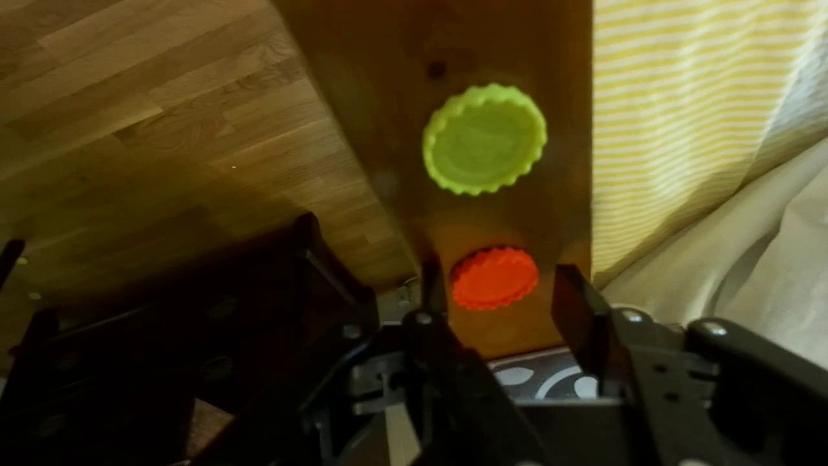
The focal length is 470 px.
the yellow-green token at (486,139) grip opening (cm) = 3.2
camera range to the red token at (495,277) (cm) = 17.0
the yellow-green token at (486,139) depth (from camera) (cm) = 12.3
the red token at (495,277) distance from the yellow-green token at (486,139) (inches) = 2.4
